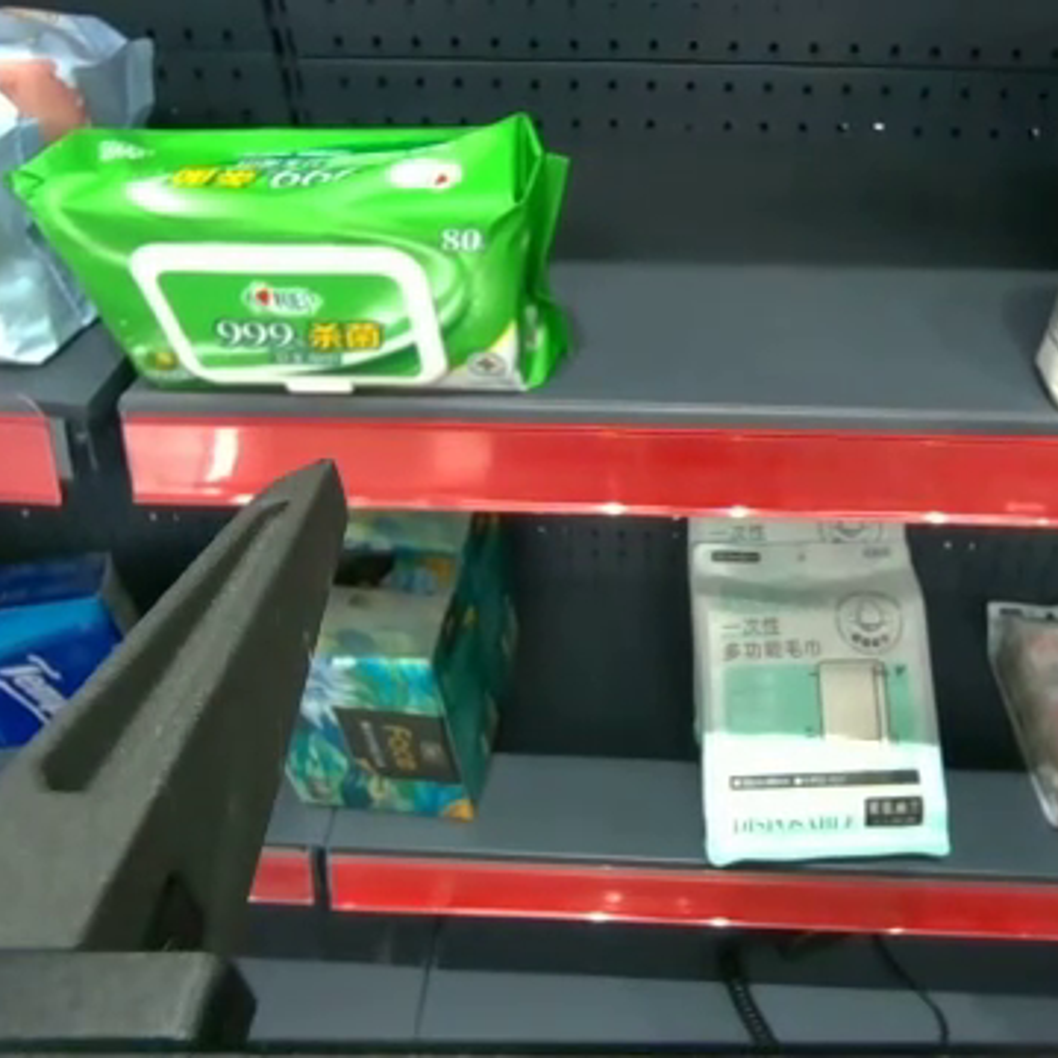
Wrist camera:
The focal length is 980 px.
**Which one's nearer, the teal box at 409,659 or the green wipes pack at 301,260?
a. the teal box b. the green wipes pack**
b

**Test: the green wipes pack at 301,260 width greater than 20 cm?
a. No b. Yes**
a

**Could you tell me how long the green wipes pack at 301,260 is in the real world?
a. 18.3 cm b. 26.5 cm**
a

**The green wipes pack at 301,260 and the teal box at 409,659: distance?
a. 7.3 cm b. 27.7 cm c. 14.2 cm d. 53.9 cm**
b

